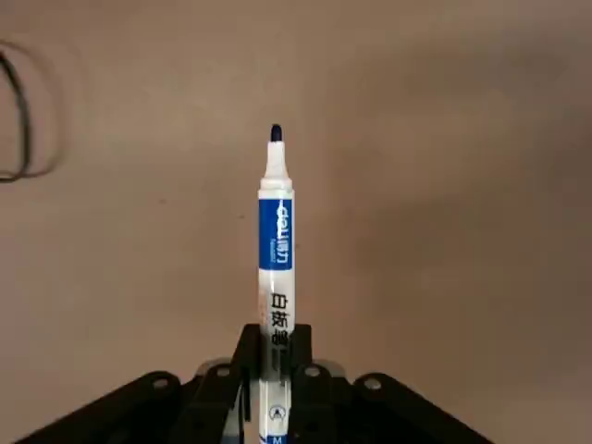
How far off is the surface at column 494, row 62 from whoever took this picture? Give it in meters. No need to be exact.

Estimated at 0.19 m.

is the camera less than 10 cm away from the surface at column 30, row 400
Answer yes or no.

No.

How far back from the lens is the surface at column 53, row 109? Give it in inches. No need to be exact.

9 in.

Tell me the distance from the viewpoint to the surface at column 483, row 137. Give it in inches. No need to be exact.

Approximately 8 in.

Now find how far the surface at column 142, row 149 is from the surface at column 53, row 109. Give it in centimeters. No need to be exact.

Around 6 cm, point to point.

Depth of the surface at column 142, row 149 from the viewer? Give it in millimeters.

Roughly 234 mm.

